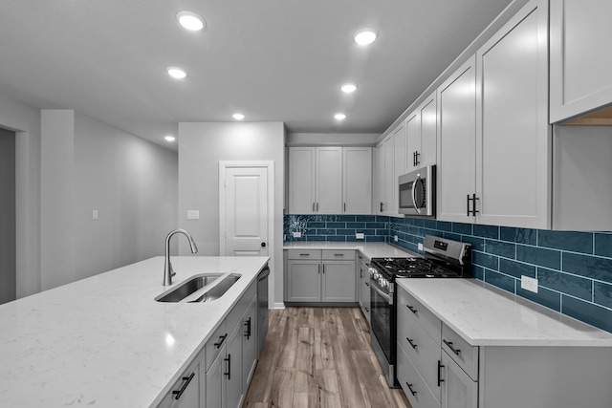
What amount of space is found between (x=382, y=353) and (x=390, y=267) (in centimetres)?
73

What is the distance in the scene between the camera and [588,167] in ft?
3.69

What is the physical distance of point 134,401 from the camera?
2.42ft

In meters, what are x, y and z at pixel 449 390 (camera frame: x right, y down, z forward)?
(0.71, 0.92, 1.41)

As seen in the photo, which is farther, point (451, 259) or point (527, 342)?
point (451, 259)

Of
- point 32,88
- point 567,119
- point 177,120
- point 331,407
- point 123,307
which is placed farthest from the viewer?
point 177,120

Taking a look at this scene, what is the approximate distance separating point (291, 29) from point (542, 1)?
1.34 meters

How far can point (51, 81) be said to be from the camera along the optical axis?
278 cm

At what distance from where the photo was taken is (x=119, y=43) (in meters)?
2.10

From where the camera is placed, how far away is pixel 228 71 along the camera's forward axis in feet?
8.23

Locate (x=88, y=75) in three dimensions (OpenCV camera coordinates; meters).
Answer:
(-2.00, -1.19, 2.63)

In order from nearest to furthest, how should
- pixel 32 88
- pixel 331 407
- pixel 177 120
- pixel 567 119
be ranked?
pixel 567 119 → pixel 331 407 → pixel 32 88 → pixel 177 120

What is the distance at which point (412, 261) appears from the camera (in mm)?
2773

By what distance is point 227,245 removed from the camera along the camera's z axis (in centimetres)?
396

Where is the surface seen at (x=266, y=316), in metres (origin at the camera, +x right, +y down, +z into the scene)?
(-0.41, 1.16, 2.93)

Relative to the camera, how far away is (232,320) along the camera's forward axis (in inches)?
65.4

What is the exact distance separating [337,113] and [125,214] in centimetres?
382

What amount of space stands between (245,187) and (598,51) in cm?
352

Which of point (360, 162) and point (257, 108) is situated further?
point (360, 162)

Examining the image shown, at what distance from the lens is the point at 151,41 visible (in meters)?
2.06

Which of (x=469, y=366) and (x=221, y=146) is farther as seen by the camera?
(x=221, y=146)

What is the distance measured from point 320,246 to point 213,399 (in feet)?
9.29

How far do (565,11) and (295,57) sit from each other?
65.1 inches
